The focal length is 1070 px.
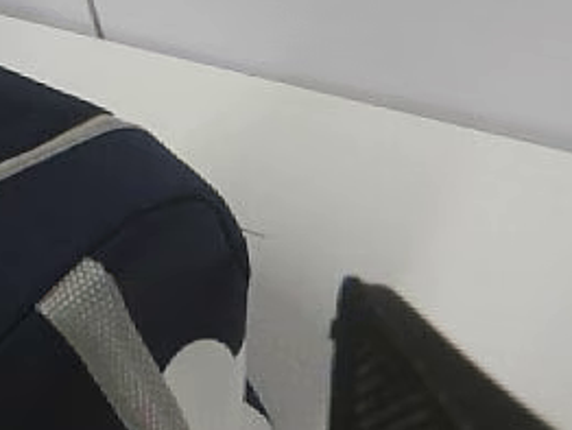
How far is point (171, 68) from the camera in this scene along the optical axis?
638 millimetres

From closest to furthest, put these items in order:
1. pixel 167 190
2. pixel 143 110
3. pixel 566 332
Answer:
pixel 167 190
pixel 566 332
pixel 143 110

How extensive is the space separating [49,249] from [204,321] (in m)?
0.059

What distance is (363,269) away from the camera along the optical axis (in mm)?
523

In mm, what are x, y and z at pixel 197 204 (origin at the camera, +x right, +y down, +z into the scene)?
(-24, -3, 299)

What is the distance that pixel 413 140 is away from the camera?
57.5 centimetres

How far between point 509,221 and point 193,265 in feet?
0.878

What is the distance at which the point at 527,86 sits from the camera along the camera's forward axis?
0.537m

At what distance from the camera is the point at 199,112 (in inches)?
23.97

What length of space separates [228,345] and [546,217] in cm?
24.7

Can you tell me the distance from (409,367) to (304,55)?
50.3 centimetres

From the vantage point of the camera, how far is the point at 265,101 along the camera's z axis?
23.93 inches

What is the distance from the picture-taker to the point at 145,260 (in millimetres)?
279

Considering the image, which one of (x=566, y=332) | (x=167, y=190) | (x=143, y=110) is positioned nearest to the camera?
(x=167, y=190)

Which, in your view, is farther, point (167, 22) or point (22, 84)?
point (167, 22)

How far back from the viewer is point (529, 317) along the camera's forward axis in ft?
1.626

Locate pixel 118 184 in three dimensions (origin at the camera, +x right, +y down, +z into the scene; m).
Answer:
(-0.046, -0.008, 0.291)

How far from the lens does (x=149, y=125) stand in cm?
60.7

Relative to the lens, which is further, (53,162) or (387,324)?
(53,162)

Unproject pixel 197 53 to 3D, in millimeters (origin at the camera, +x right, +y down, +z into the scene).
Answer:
(-52, -97, 638)

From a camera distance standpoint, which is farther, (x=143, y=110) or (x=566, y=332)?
(x=143, y=110)

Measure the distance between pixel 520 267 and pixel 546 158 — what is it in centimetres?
7.0

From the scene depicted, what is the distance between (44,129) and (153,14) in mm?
338
